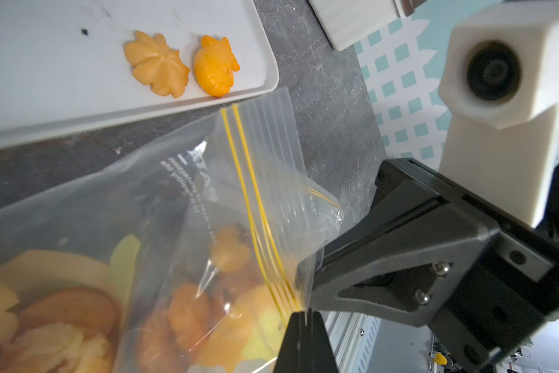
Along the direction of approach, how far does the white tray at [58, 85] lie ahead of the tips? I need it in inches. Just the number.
3.1
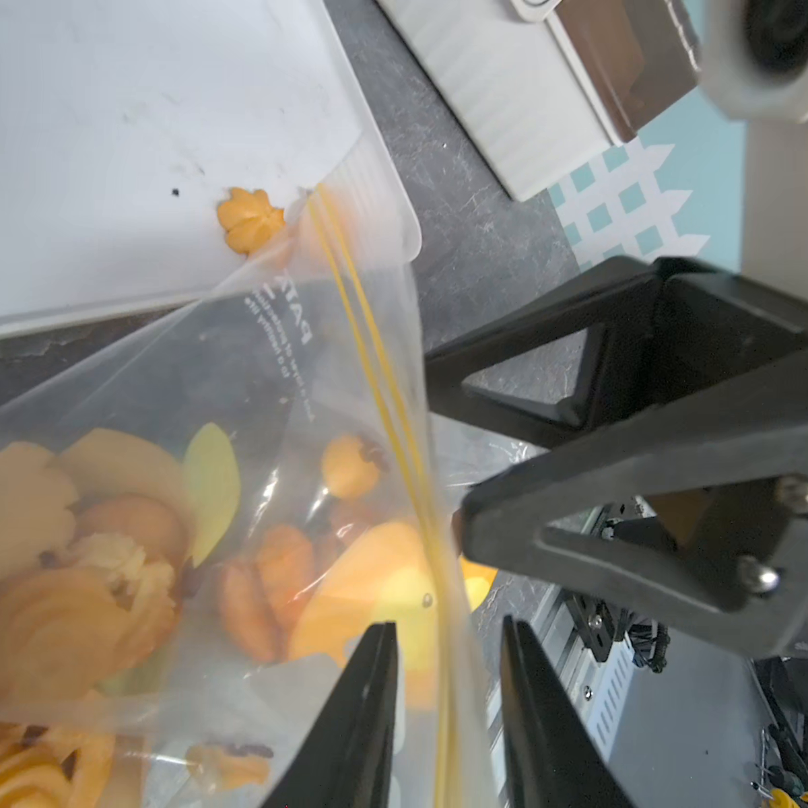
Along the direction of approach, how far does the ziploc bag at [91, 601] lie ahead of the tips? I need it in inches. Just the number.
1.3
